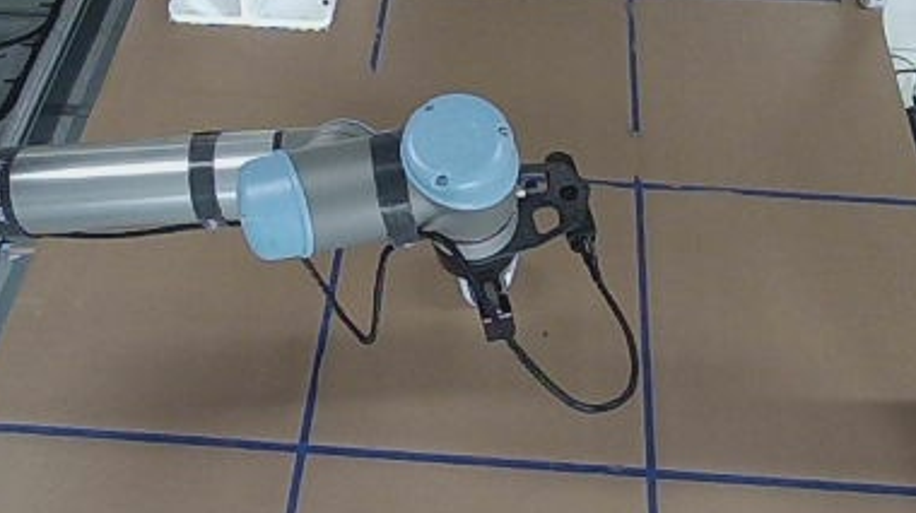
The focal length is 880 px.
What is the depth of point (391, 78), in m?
1.352
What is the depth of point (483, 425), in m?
1.038
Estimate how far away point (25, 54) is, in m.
2.368
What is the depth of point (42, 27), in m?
2.445
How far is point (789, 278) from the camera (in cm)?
115.6
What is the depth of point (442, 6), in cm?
144.8
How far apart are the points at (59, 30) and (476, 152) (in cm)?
222.2
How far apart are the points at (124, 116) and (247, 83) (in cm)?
18.5
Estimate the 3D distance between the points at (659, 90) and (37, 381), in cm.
93.8
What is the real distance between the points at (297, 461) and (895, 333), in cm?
75.0
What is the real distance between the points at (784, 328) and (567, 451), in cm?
32.5
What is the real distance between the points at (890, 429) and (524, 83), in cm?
68.3
